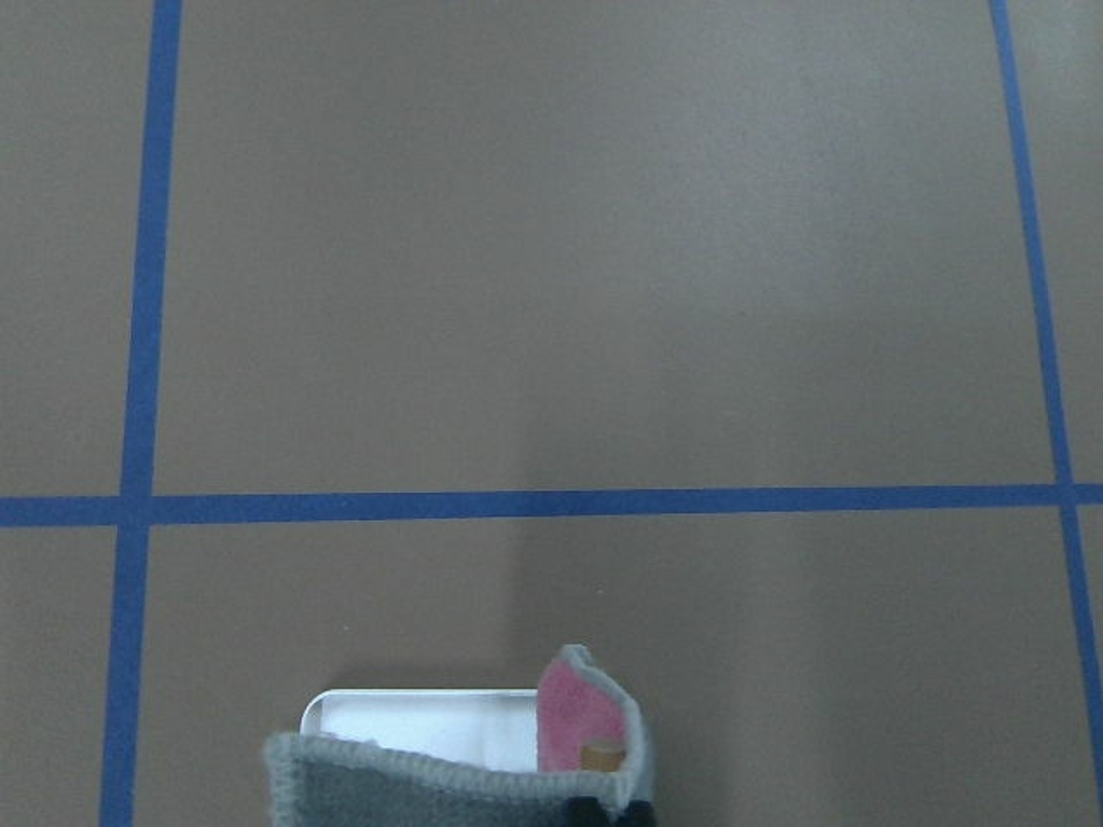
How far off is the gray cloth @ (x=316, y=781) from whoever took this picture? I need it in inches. 8 inches
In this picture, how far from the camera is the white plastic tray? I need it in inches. 11 inches
